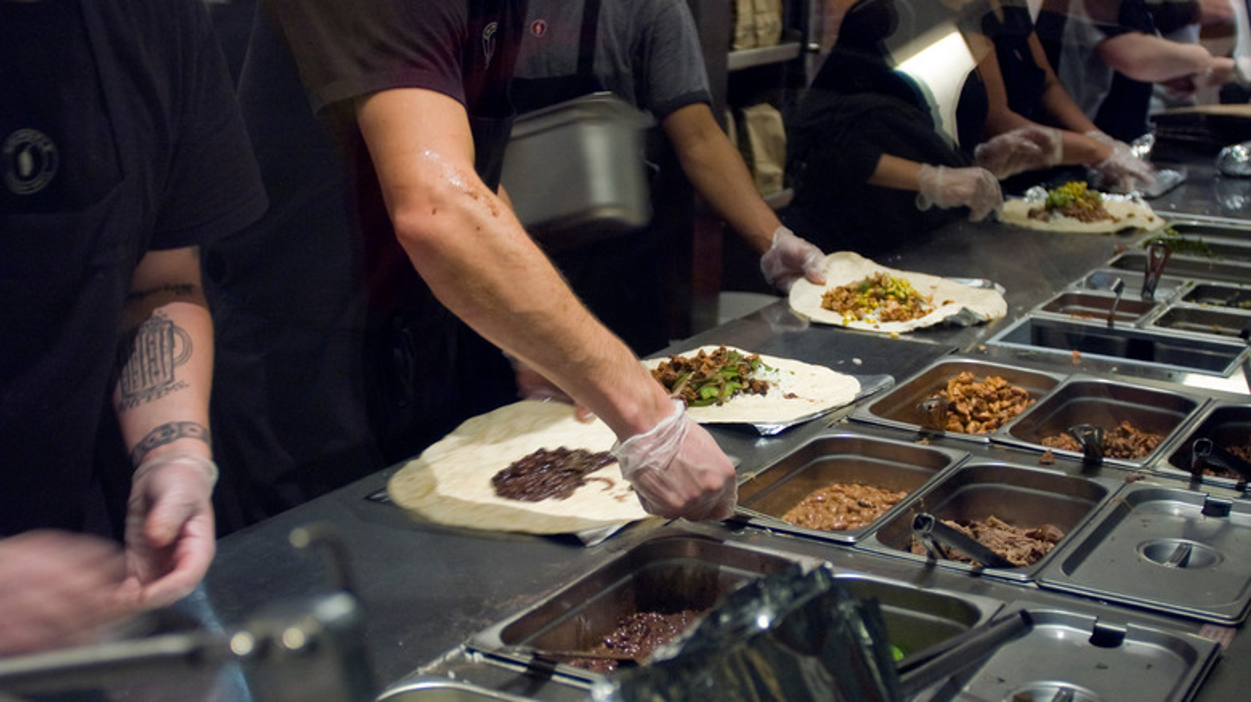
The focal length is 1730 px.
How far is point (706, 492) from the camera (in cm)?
166.0
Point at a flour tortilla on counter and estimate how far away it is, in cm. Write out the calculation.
Location: (496, 449)
Endpoints: (396, 475), (631, 488)
Size in pixels = √((631 − 396)² + (488 − 475)²) = 235 px
Actual size ≈ 25.2 cm
Depth = focal length × actual size / size in pixels = 1730 × 25.2 / 235 = 185.5 cm
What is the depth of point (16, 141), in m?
1.588
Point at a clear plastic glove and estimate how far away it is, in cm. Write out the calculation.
Location: (170, 526)
Endpoints: (161, 606), (178, 452)
Size in pixels = √((178 − 161)² + (606 − 452)²) = 155 px
Actual size ≈ 14.4 cm
Depth = focal length × actual size / size in pixels = 1730 × 14.4 / 155 = 160.7 cm
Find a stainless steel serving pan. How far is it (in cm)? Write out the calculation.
Location: (998, 502)
Endpoints: (860, 544), (1113, 489)
Size in pixels = √((1113 − 860)² + (544 − 489)²) = 259 px
Actual size ≈ 27.4 cm
Depth = focal length × actual size / size in pixels = 1730 × 27.4 / 259 = 183.0 cm
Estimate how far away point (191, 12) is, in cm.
172.8
